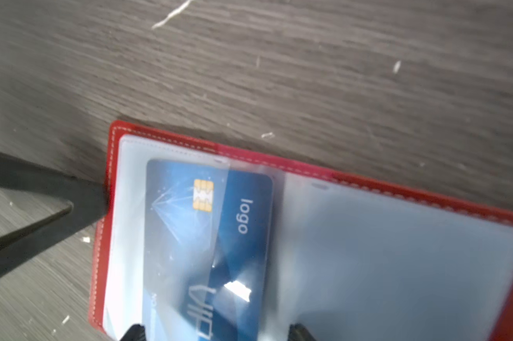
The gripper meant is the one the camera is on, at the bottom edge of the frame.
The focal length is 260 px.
Prompt: Calculate the tool-frame translation, excluding approach, that aligns the gripper with the blue credit card at [207, 235].
Response: The offset is 7 millimetres left and 27 millimetres up.

Prompt: tcp to the blue credit card at [207, 235] along the approach axis, how far
Response: 20 millimetres forward.

